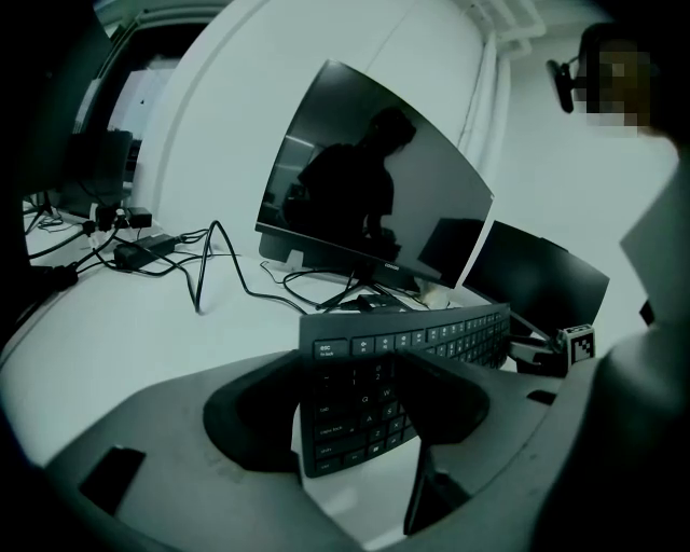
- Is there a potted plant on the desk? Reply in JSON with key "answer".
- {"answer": "no"}
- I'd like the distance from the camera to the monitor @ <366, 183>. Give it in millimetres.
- 292 mm.
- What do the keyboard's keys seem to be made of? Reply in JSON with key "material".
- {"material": "plastic"}
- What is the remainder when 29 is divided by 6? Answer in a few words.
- The remainder is 5
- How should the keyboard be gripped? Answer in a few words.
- Gently but firmly, without pressing keys
